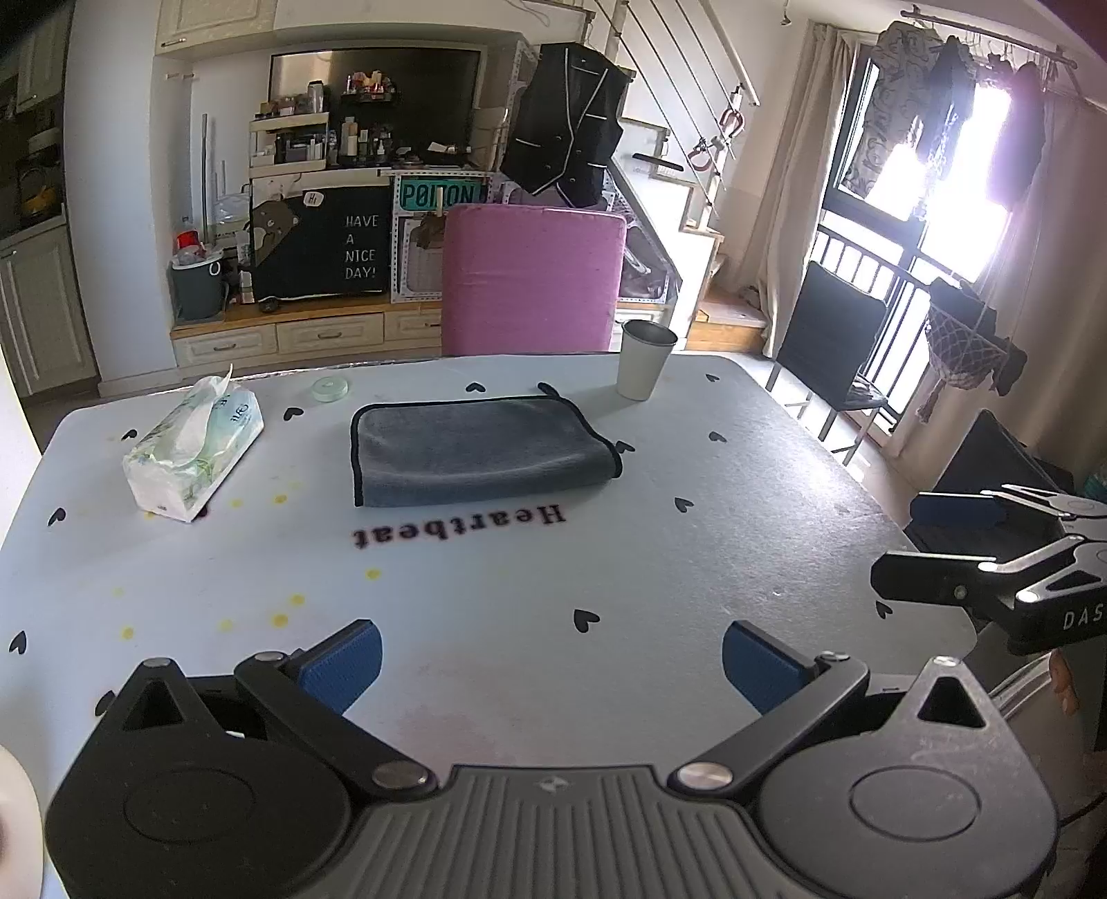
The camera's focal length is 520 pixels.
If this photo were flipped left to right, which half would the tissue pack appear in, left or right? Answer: Right.
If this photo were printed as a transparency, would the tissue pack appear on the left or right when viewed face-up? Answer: Left.
